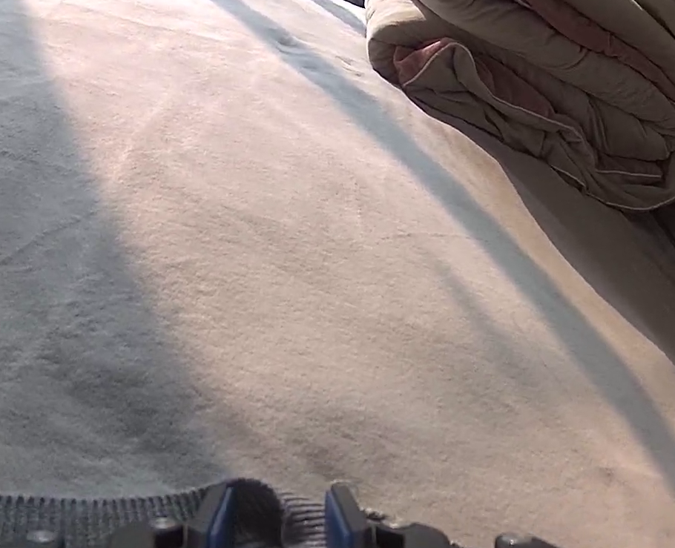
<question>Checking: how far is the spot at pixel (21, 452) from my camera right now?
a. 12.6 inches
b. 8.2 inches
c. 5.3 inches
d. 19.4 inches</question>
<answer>c. 5.3 inches</answer>
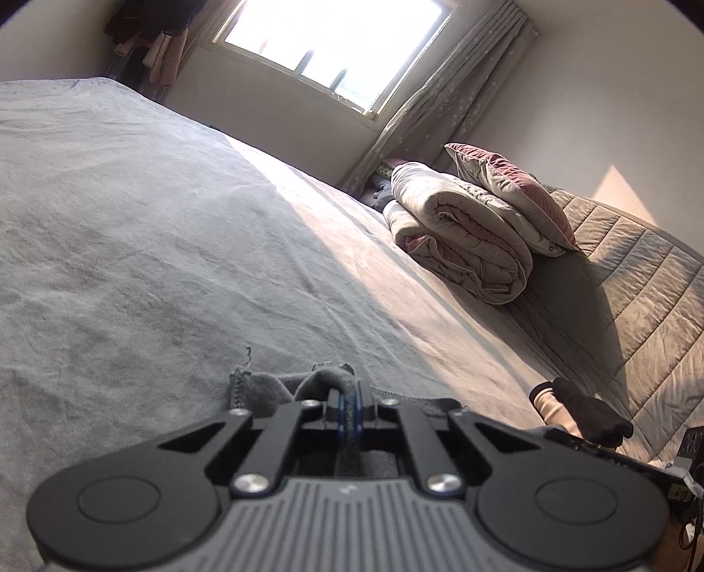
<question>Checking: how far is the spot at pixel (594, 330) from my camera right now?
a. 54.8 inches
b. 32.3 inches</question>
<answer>b. 32.3 inches</answer>
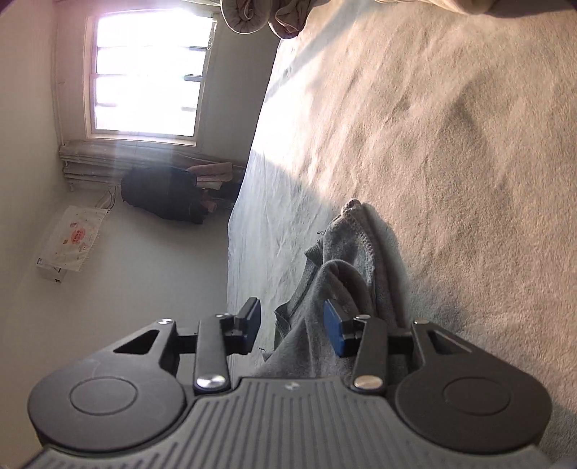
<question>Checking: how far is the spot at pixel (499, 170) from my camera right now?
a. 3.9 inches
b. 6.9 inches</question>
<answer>a. 3.9 inches</answer>
